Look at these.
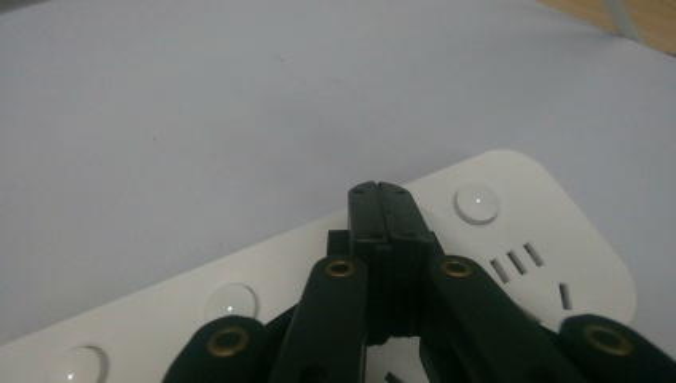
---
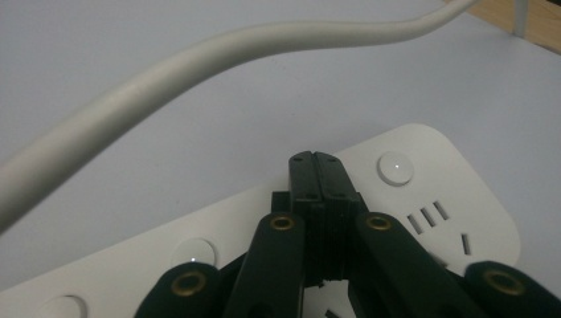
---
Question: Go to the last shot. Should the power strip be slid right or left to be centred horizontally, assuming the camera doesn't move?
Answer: Left

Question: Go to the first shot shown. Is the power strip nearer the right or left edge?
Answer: Right

